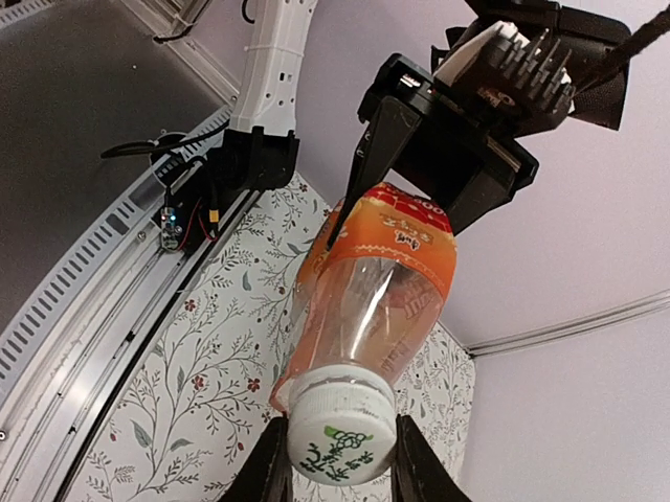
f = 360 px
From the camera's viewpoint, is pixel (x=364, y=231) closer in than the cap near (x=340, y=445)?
Nope.

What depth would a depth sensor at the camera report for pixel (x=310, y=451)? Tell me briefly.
I'd say 7.8 cm.

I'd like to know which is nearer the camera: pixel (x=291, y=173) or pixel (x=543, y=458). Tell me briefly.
Pixel (x=291, y=173) is closest.

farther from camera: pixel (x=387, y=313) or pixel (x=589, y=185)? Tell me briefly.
My answer is pixel (x=589, y=185).

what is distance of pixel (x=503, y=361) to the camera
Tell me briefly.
About 83.6 cm from the camera.

